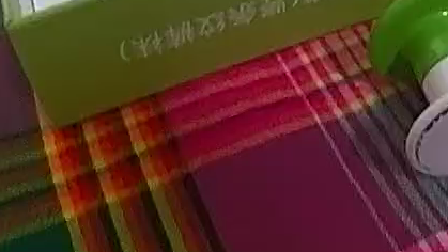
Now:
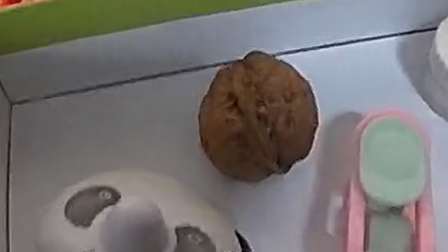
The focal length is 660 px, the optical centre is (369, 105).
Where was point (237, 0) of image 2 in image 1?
out of view
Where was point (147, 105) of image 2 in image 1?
out of view
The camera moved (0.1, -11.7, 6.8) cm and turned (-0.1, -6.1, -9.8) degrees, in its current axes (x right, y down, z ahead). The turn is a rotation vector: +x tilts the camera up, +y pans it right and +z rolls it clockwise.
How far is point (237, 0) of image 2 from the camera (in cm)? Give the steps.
Match in image 1: out of view, so can't triangulate
Depth by eye: about 16.0 cm
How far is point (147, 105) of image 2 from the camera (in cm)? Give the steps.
Match in image 1: out of view, so can't triangulate
Depth by eye: about 16.7 cm
